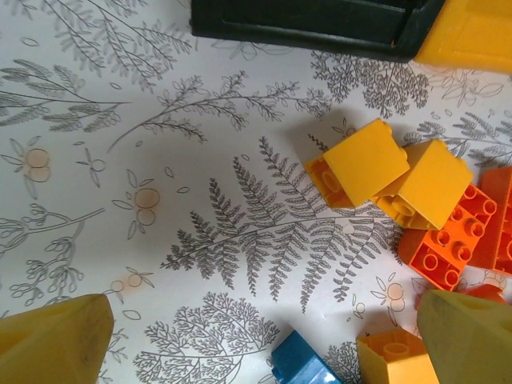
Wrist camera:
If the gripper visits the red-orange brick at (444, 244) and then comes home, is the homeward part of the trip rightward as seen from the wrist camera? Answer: no
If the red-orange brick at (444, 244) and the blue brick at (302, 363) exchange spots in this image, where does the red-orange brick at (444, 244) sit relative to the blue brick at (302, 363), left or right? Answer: left
